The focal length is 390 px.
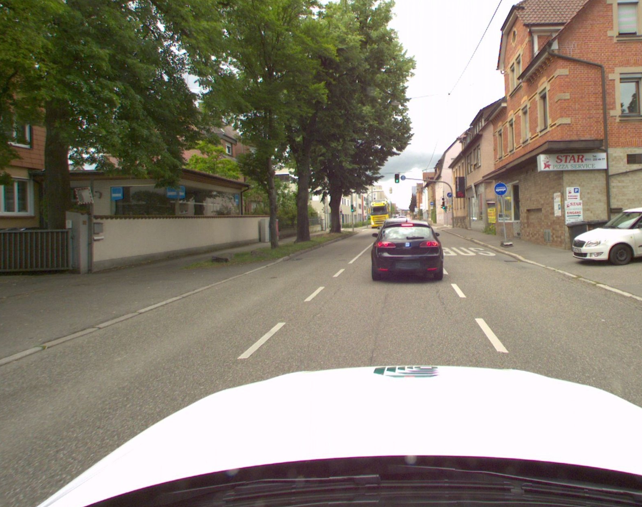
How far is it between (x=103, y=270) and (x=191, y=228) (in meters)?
5.64

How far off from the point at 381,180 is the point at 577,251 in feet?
81.1

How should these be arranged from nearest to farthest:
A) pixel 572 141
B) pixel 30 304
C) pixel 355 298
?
pixel 355 298
pixel 30 304
pixel 572 141

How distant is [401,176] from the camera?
1696 inches

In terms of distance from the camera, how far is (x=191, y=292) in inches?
400

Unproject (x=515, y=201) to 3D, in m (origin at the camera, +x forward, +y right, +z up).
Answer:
(20.02, 10.81, 2.79)

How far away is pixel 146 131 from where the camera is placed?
1303 cm

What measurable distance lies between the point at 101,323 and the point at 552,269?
10.2 m

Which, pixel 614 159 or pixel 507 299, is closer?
pixel 507 299

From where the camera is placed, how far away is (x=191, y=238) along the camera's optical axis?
19877 mm

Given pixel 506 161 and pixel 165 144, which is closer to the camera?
pixel 165 144

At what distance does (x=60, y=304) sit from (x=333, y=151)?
2281 cm

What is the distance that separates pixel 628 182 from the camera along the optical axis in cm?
1262

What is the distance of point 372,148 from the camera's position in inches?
1390

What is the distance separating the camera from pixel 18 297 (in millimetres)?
10536

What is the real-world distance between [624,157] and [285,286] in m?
13.1

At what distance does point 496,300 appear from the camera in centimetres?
683

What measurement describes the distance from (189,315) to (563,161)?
515 inches

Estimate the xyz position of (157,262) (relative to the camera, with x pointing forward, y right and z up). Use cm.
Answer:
(1701, -607, -27)

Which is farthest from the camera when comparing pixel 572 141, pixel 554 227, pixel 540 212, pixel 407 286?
pixel 540 212

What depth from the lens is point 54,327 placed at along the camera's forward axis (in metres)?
7.51

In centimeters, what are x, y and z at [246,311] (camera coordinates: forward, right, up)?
(754, -122, -99)

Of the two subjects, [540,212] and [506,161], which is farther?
[506,161]
